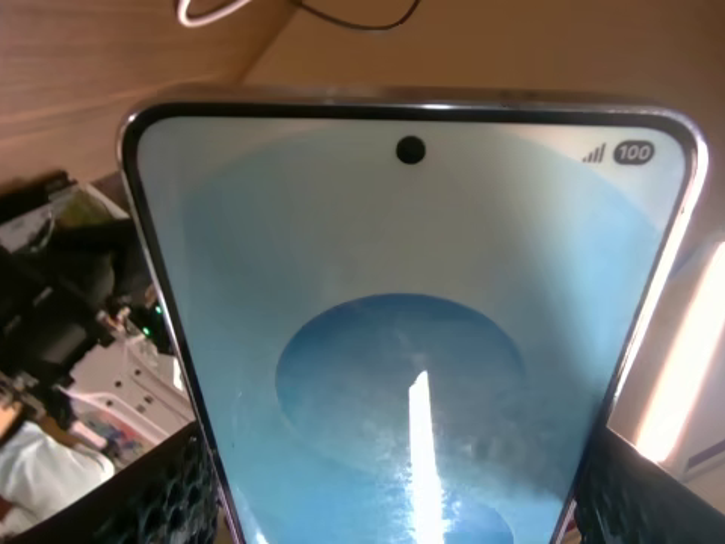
measured depth of the spot at pixel (266, 440)	0.083 m
the spot at pixel (494, 289) → the spot at pixel (440, 135) length	0.023 m
lens-to-spot at pixel (440, 135) distance	0.057 m
the spot at pixel (163, 56) distance from viewpoint	0.537 m
